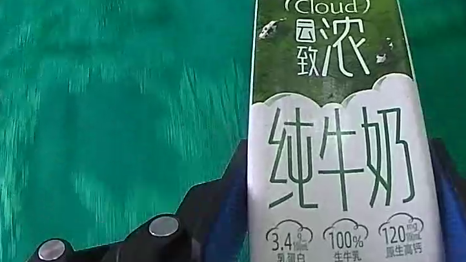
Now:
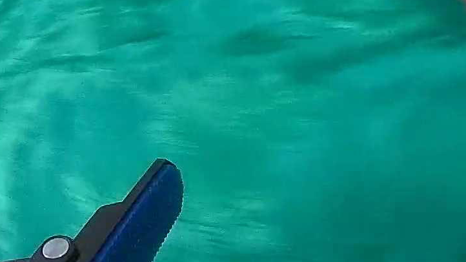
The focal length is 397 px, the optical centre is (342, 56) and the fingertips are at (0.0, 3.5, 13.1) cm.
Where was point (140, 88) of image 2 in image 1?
[152, 78]
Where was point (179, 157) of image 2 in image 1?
[202, 156]
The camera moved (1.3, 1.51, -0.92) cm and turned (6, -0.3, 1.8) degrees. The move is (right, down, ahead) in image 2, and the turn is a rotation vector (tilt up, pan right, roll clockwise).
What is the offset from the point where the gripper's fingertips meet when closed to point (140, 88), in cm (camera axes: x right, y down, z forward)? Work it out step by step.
Same point in image 1: (152, 78)
Lens distortion: large, but it mostly cancels out here
Without the rotation = (152, 78) rotated by (-6, 0.3, -1.8) degrees = (154, 126)
Parallax in y = 126 − 88 = 38 px
Pixels from centre = 126 − 56 = 70 px
Depth = (focal length × move down − pixels from centre × move ahead) ÷ parallax = (397 × 1.51 − 70 × (-0.92)) ÷ 38 = (599.47 − (-64.4)) ÷ 38 = 663.87 ÷ 38 = 17.5 cm
Right of the camera ≈ -9.9 cm
Down from the camera ≈ 1.6 cm
Offset = (right, down, depth) − fingertips = (-9.9, 1.6, 17.5) − (0.0, 3.5, 13.1) = (-9.9, -1.9, 4.4) cm
Between the fingers? no
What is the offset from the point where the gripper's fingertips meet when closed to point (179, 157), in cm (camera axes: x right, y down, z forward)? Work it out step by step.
Same point in image 1: (202, 156)
Lens distortion: large, but it mostly cancels out here
Without the rotation = (202, 156) rotated by (-6, 0.3, -1.8) degrees = (204, 206)
Parallax in y = 206 − 157 = 49 px
Pixels from centre = 206 − 56 = 150 px
Depth = (focal length × move down − pixels from centre × move ahead) ÷ parallax = (397 × 1.51 − 150 × (-0.92)) ÷ 49 = (599.47 − (-138)) ÷ 49 = 737.47 ÷ 49 = 15.1 cm
Right of the camera ≈ -6.8 cm
Down from the camera ≈ 4.2 cm
Offset = (right, down, depth) − fingertips = (-6.8, 4.2, 15.1) − (0.0, 3.5, 13.1) = (-6.8, 0.7, 2.0) cm
Between the fingers? no
